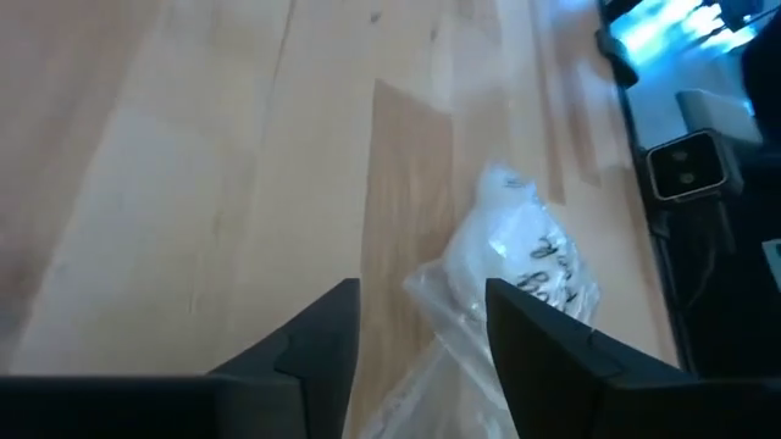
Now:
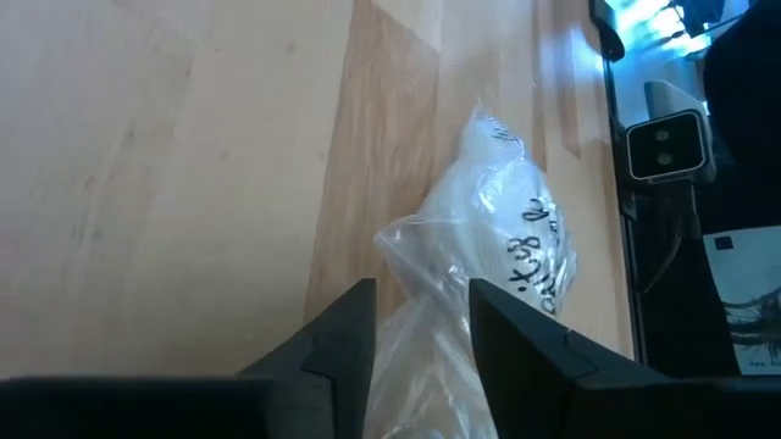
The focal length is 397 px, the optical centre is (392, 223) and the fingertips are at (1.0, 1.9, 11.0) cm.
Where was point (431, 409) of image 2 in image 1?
[464, 428]
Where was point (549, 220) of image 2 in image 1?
[558, 255]
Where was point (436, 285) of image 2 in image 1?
[458, 320]
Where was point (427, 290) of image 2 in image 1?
[451, 325]
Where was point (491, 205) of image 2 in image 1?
[502, 247]
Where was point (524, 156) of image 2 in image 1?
[532, 199]
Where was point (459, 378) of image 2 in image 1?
[486, 400]
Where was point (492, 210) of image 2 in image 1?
[502, 251]
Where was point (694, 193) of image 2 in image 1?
[725, 207]
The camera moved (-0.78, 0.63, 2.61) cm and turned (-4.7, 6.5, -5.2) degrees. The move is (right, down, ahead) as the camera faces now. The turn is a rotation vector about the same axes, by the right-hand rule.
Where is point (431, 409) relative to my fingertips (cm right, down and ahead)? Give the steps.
Match in image 1: (464, 428)
Lens distortion: small
With the camera's turn undone = (464, 428) rotated by (4.7, -6.5, 5.2) degrees = (400, 390)
Parallax in x = 400 − 431 = -31 px
Pixels from centre = 400 − 392 = 8 px
Depth = (focal length × move right − pixels from centre × move ahead) ÷ parallax = (397 × (-0.78) − 8 × 2.61) ÷ (-31) = (-309.66 − 20.88) ÷ (-31) = -330.54 ÷ (-31) = 10.7 cm
Right of the camera = (x − centre x) × depth ÷ focal length = (431 − 392) × 10.7 ÷ 397 = 1.1 cm
Down from the camera = (y − centre y) × depth ÷ focal length = (409 − 223) × 10.7 ÷ 397 = 5.0 cm
From the fingertips = (right, down, depth) − fingertips = (1.1, 5.0, 10.7) − (1.0, 1.9, 11.0) = (0.1, 3.1, -0.3) cm
Between the fingers? no
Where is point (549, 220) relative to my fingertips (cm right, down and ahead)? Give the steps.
Match in image 1: (558, 255)
Lens distortion: small
With the camera's turn undone = (558, 255) rotated by (4.7, -6.5, 5.2) degrees = (505, 234)
Parallax in x = 505 − 549 = -44 px
Pixels from centre = 505 − 392 = 113 px
Depth = (focal length × move right − pixels from centre × move ahead) ÷ parallax = (397 × (-0.78) − 113 × 2.61) ÷ (-44) = (-309.66 − 294.93) ÷ (-44) = -604.59 ÷ (-44) = 13.7 cm
Right of the camera = (x − centre x) × depth ÷ focal length = (549 − 392) × 13.7 ÷ 397 = 5.4 cm
Down from the camera = (y − centre y) × depth ÷ focal length = (220 − 223) × 13.7 ÷ 397 = -0.1 cm
From the fingertips = (right, down, depth) − fingertips = (5.4, -0.1, 13.7) − (1.0, 1.9, 11.0) = (4.4, -2.0, 2.7) cm
Between the fingers? no
